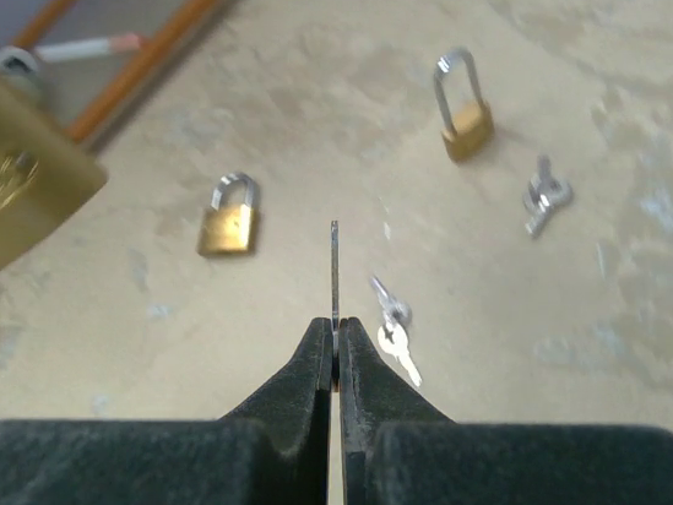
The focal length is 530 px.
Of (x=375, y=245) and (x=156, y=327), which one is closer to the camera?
(x=375, y=245)

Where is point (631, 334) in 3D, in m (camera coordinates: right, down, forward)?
(0.137, 0.038, 0.242)

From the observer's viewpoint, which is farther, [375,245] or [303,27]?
[303,27]

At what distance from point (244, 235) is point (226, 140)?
9.2 cm

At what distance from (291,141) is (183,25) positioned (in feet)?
0.50

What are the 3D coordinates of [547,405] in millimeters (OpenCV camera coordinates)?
(98, 71, 243)

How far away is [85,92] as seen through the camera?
0.47 m

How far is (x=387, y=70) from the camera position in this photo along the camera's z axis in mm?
362

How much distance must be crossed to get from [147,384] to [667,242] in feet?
0.99

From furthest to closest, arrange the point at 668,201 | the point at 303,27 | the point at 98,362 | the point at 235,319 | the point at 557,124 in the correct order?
1. the point at 303,27
2. the point at 98,362
3. the point at 235,319
4. the point at 557,124
5. the point at 668,201

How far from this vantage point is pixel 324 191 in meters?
0.34

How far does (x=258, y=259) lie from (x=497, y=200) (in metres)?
0.15

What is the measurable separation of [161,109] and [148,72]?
0.03 metres

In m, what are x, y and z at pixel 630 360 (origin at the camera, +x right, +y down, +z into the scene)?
(0.134, 0.049, 0.238)

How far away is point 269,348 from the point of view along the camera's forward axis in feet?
1.01

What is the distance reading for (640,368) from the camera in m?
0.23

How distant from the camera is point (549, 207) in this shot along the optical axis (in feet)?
0.92

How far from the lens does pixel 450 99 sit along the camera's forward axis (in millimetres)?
334

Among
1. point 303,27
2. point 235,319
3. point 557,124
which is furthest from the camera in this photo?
point 303,27

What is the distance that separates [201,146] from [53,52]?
7.75 inches

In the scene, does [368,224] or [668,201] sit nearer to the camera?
[668,201]

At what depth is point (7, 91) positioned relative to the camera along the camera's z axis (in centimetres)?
14.1

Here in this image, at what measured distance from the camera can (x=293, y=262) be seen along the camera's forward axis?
327 mm
